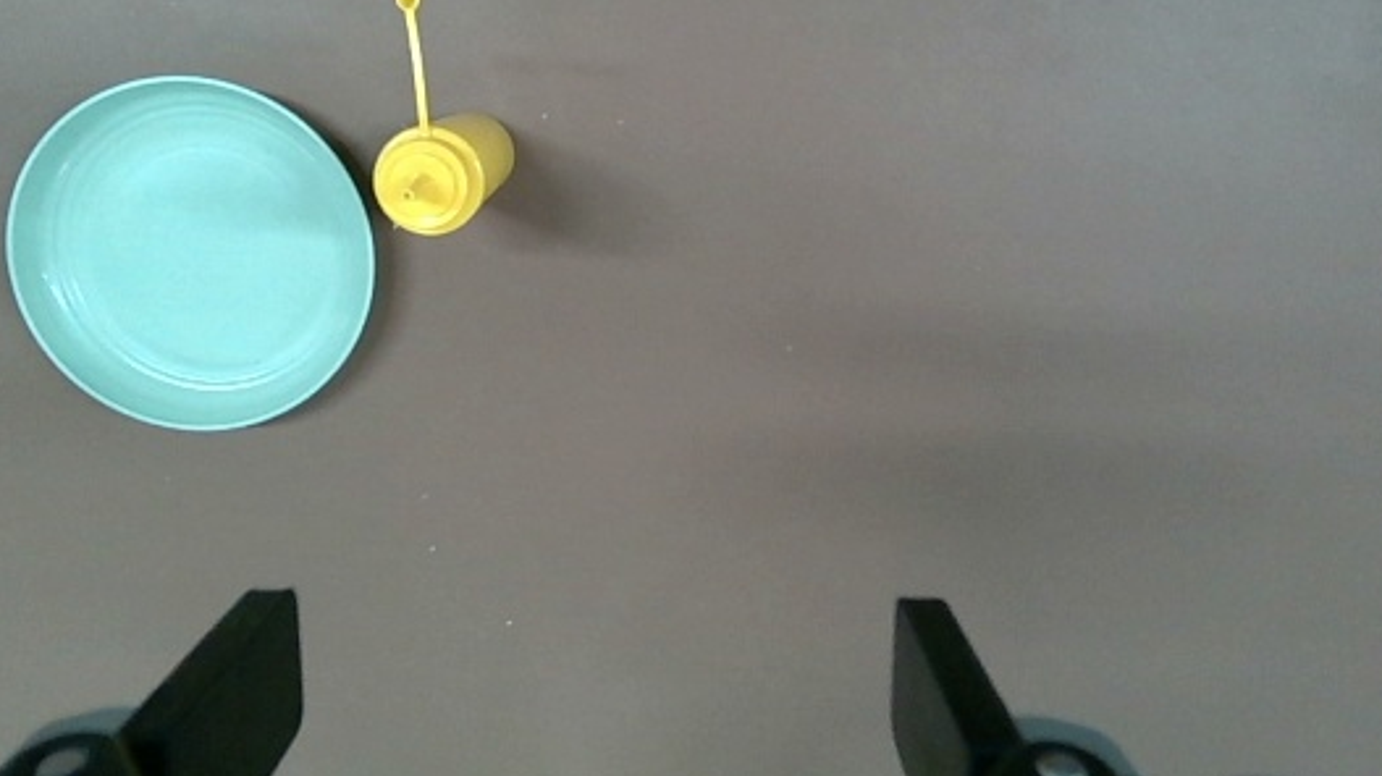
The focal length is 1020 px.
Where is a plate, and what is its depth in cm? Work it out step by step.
Pixel: (190, 245)
Edge pixels: (59, 121), (322, 385)
Apparent span = √((322 - 59)² + (385 - 121)²) = 373 px
Physical span ≈ 19.9 cm
Depth = focal length × physical span / apparent span = 1020 × 19.9 / 373 = 54.4 cm
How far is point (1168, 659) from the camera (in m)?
0.653
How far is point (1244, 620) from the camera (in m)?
0.651
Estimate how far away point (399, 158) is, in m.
0.429
